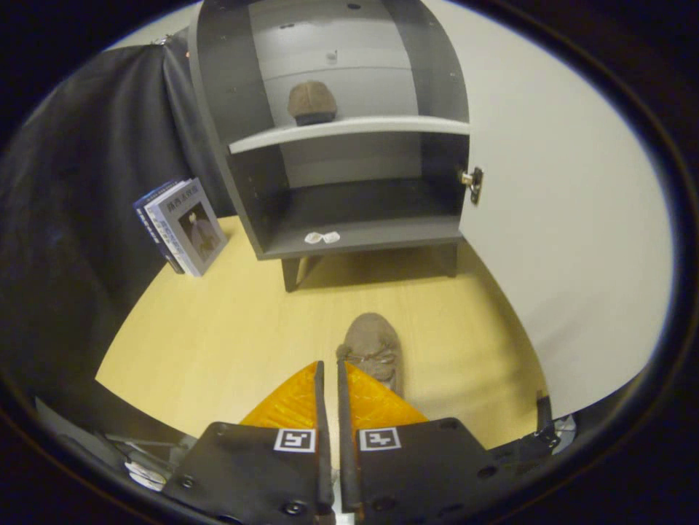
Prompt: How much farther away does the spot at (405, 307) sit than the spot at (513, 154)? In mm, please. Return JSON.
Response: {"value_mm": 224}

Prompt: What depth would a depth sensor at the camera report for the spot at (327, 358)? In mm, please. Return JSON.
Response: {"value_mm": 345}

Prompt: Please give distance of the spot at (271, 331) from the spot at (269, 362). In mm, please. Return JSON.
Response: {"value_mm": 67}

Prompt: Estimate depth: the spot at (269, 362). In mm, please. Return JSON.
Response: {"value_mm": 342}

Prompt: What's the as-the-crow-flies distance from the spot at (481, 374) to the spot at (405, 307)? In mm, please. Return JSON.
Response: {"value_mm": 194}

